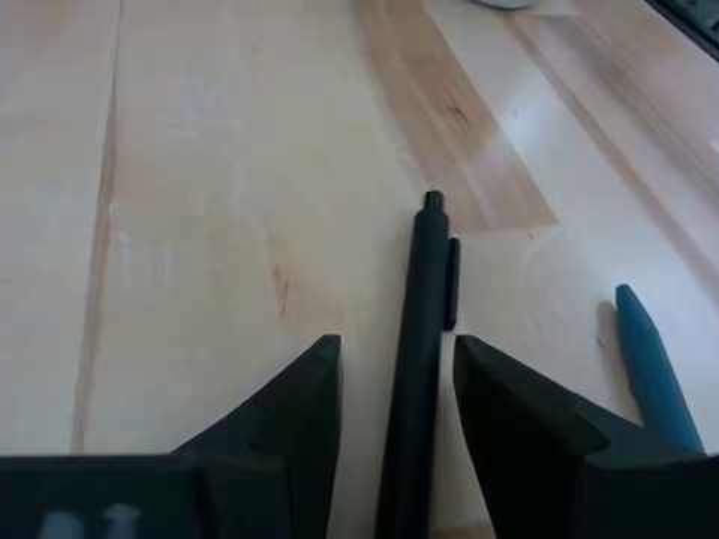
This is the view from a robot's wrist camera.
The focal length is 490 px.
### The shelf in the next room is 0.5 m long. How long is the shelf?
The shelf is 0.5 m long.

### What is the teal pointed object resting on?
A wooden surface

### Need depth of the black pen at pixel [415, 360] from the camera. Use cm. Roughly is fine. Tell me briefly.
About 11cm from the camera.

### Could you work out the distance between the black pen at pixel [415, 360] and the point at [174, 150], in cm? Roughly is fine. Tell me briefly.
They're about 10cm apart.

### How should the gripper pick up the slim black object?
Close gently across its barrel

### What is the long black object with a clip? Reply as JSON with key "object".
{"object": "pen"}

